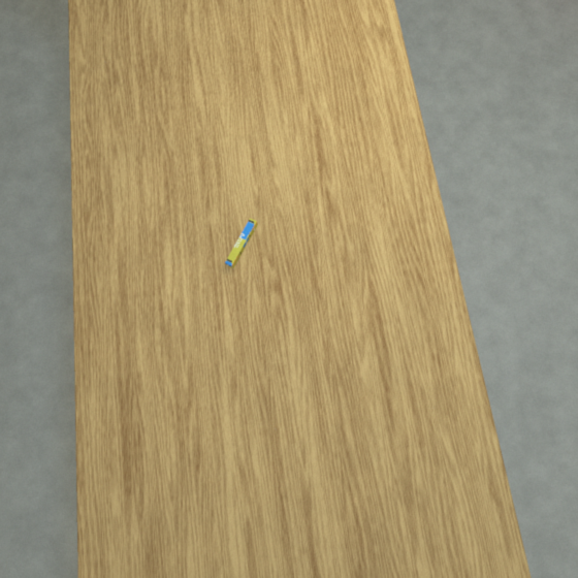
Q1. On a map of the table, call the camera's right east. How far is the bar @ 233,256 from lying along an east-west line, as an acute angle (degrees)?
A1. 63°.

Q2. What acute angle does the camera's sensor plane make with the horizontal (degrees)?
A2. 17°.

